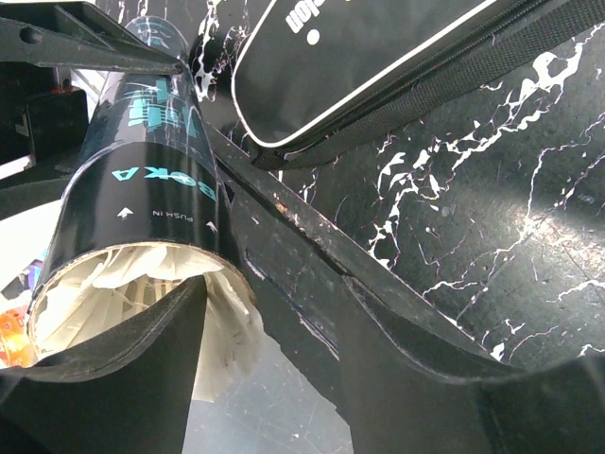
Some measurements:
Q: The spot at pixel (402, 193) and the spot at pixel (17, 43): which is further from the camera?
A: The spot at pixel (402, 193).
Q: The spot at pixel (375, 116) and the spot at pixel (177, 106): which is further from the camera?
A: The spot at pixel (375, 116).
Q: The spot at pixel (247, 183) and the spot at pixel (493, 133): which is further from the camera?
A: The spot at pixel (247, 183).
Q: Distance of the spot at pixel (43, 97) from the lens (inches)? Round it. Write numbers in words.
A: Nine inches.
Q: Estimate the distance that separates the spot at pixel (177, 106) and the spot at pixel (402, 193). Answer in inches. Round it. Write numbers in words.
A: Seven inches.
